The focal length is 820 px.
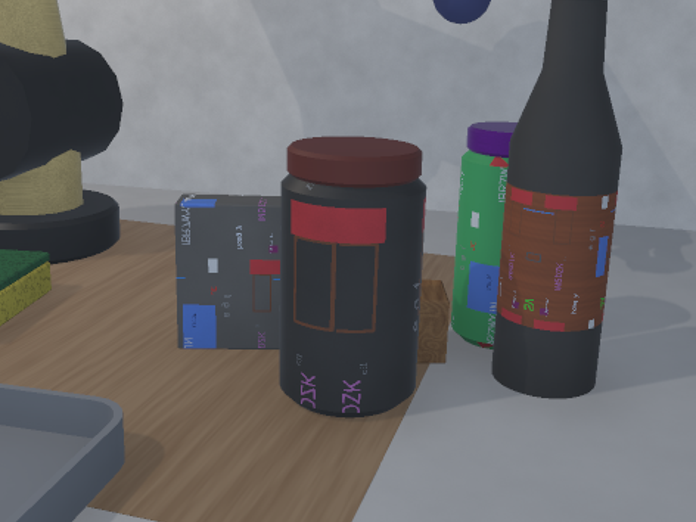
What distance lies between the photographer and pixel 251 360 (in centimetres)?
49.3

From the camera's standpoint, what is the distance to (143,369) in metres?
0.477

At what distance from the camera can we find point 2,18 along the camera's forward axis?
2.048 feet

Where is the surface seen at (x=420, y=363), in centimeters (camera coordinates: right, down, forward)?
(4.4, 6.1, 49.5)

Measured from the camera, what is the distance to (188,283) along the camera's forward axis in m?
0.494

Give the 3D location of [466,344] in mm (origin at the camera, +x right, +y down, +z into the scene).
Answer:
(76, 53, 526)

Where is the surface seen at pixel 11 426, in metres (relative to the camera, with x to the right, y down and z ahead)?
(-0.163, 0.080, 0.404)

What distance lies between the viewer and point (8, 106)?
0.613 m

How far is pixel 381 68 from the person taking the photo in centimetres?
96.1

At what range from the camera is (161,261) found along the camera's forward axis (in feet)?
2.211

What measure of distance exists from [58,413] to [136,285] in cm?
22.8

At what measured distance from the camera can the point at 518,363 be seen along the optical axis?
18.00 inches

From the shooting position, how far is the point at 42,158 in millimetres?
647
